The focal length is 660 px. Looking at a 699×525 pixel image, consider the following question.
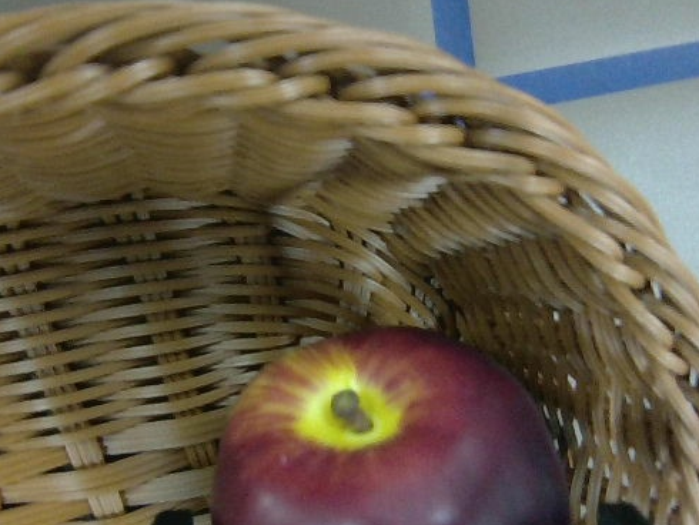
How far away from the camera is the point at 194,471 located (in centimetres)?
18.9

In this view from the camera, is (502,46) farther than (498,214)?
Yes

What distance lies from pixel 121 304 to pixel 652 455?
0.14 metres

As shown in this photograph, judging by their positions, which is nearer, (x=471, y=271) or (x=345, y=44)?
(x=345, y=44)

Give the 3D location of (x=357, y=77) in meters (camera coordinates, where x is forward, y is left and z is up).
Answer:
(0.113, -0.001, 0.031)

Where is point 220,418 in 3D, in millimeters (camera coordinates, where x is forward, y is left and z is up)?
(187, 37, -44)

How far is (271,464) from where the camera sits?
0.13 m

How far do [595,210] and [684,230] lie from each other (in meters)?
0.10

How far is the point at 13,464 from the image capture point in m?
0.18

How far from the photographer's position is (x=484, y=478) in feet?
0.42

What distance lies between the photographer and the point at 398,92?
0.11 m

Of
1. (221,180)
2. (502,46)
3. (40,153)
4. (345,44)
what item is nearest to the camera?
(345,44)

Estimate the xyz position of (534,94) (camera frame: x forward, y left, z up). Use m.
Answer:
(0.192, -0.053, 0.048)

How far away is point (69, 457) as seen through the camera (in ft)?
0.60

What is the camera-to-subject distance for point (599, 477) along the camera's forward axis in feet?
0.58

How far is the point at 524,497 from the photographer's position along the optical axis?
0.13 m

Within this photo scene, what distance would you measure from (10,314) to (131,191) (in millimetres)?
46

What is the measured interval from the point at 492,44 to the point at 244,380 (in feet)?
0.38

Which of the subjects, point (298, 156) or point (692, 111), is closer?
point (298, 156)

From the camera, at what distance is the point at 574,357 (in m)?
0.17

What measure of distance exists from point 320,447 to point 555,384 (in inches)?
3.07

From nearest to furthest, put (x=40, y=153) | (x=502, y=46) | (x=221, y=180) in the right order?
(x=40, y=153) < (x=221, y=180) < (x=502, y=46)

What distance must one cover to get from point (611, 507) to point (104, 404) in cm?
13.0
